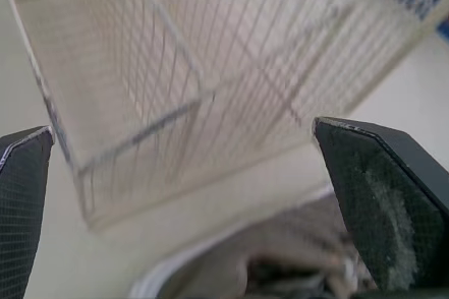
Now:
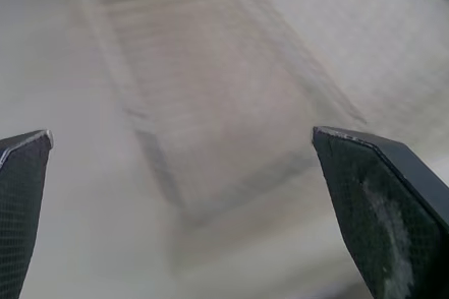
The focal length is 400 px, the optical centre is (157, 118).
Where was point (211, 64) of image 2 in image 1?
[134, 39]
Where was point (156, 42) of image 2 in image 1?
[82, 19]
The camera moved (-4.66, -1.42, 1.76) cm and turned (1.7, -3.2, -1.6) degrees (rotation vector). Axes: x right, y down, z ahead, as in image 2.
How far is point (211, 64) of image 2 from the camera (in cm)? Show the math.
Match in image 1: (134, 39)
Lens distortion: small
With the camera's turn undone = (134, 39) rotated by (-1.7, 3.2, 1.6) degrees = (158, 51)
Disparity in x = 158 − 211 = -53 px
Pixels from centre = 158 − 157 = 1 px
Depth = (focal length × move right − pixels from centre × move ahead) / disparity = (400 × (-4.66) − 1 × 1.76) / (-53) = (-1864 − 1.76) / (-53) = -1865.76 / (-53) = 35.2 cm
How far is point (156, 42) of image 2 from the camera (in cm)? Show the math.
Match in image 1: (82, 19)
Lens distortion: small
With the camera's turn undone = (82, 19) rotated by (-1.7, 3.2, 1.6) degrees = (108, 31)
Disparity in x = 108 − 156 = -48 px
Pixels from centre = 108 − 157 = -49 px
Depth = (focal length × move right − pixels from centre × move ahead) / disparity = (400 × (-4.66) − (-49) × 1.76) / (-48) = (-1864 − (-86.24)) / (-48) = -1777.76 / (-48) = 37.0 cm
